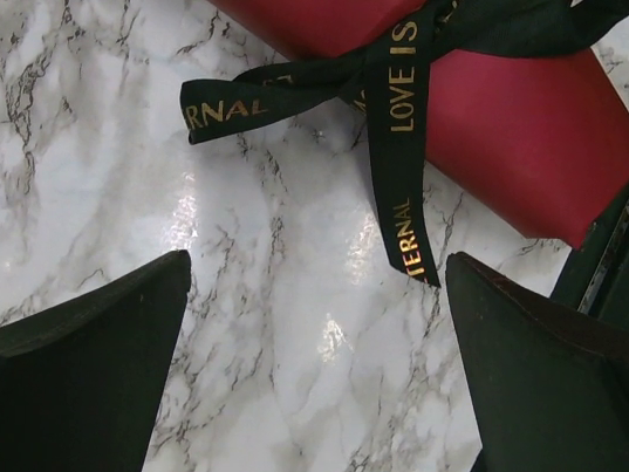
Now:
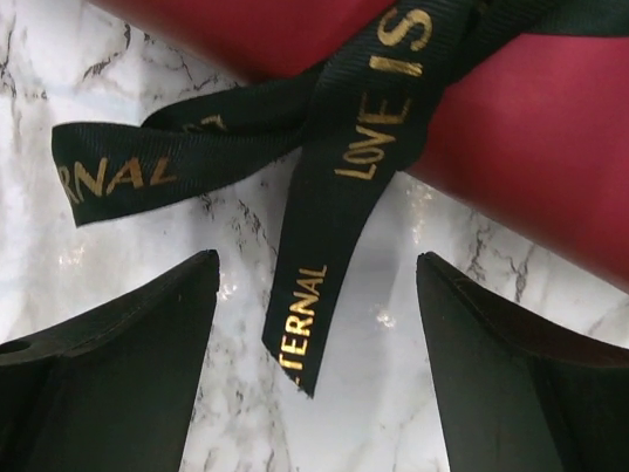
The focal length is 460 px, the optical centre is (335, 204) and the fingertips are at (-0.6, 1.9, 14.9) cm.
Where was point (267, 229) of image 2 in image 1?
[283, 172]
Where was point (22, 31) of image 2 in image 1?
[142, 18]
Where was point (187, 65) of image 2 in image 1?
[247, 54]
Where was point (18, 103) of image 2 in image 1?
[128, 64]
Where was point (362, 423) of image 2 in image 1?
[329, 331]
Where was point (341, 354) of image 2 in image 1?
[322, 273]
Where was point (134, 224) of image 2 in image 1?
[190, 158]
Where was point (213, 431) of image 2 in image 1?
[219, 328]
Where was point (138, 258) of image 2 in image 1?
[188, 183]
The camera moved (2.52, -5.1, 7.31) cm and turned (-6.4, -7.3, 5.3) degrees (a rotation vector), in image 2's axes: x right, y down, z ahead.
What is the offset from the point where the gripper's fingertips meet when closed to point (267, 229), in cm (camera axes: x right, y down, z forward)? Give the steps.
Same point in image 1: (283, 172)
Lens distortion: small
Corrected for the turn = (283, 172) rotated by (6.4, 7.3, -5.3) degrees = (336, 122)
Disparity in y = 122 - 229 = -107 px
Pixels from centre = 122 - 204 = -82 px
Depth = (focal length × move down - pixels from centre × move ahead) / disparity = (460 × (-5.1) - (-82) × 7.31) / (-107) = (-2346 - (-599.42)) / (-107) = -1746.58 / (-107) = 16.3 cm
Right of the camera = (x - centre x) × depth / focal length = (267 - 335) × 16.3 / 460 = -2.4 cm
Down from the camera = (y - centre y) × depth / focal length = (229 - 204) × 16.3 / 460 = 0.9 cm
Offset = (right, down, depth) - fingertips = (-2.4, 0.9, 16.3) - (-0.6, 1.9, 14.9) = (-1.8, -1.0, 1.4) cm
Between the fingers? no
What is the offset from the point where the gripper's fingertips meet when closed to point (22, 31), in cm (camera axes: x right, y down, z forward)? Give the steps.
Same point in image 1: (142, 18)
Lens distortion: small
Corrected for the turn = (142, 18) rotated by (6.4, 7.3, -5.3) degrees = (182, -18)
Disparity in x = 182 - 22 = 160 px
Pixels from centre = 182 - 335 = -153 px
Depth = (focal length × move right - pixels from centre × move ahead) / disparity = (460 × 2.52 - (-153) × 7.31) / 160 = (1159.2 - (-1118.43)) / 160 = 2277.63 / 160 = 14.2 cm
Right of the camera ≈ -9.8 cm
Down from the camera ≈ -5.4 cm
Offset = (right, down, depth) - fingertips = (-9.8, -5.4, 14.2) - (-0.6, 1.9, 14.9) = (-9.2, -7.3, -0.7) cm
Between the fingers? no
